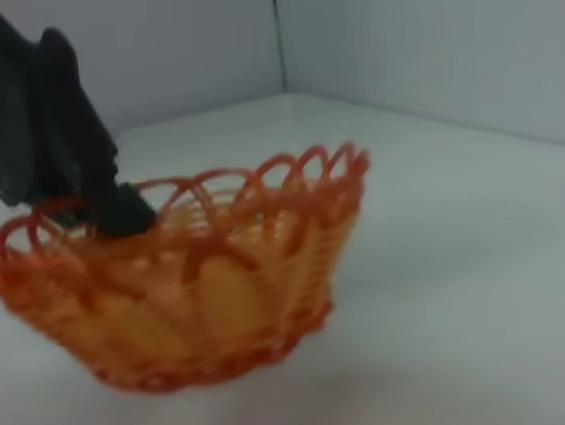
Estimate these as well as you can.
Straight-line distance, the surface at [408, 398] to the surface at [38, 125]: 169 millimeters.
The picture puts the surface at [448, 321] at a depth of 451 millimeters.
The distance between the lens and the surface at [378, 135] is 785 millimeters.
